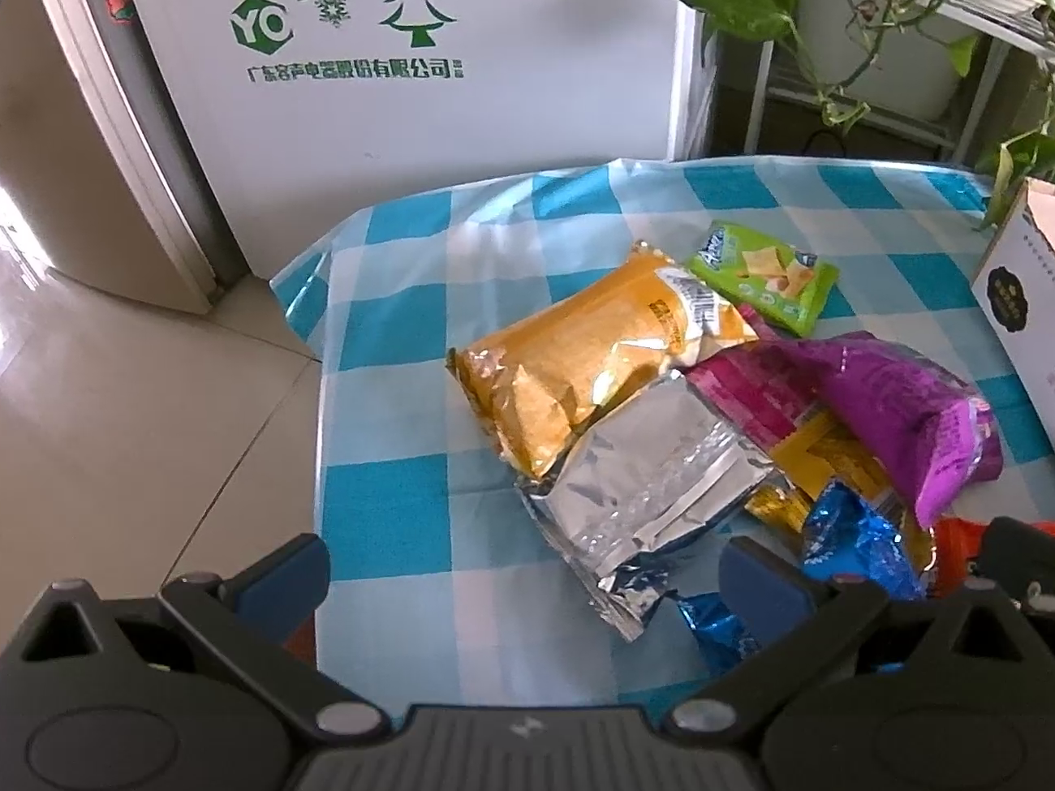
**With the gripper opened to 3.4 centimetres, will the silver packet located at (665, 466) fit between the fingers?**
nope

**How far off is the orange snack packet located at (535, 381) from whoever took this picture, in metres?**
It's about 0.226 metres away.

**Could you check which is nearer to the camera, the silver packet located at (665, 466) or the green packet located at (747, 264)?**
The closer one is the silver packet.

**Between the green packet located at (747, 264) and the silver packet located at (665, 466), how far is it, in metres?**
Approximately 0.152 metres.

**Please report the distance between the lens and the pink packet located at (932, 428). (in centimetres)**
It's 18.9 centimetres away.

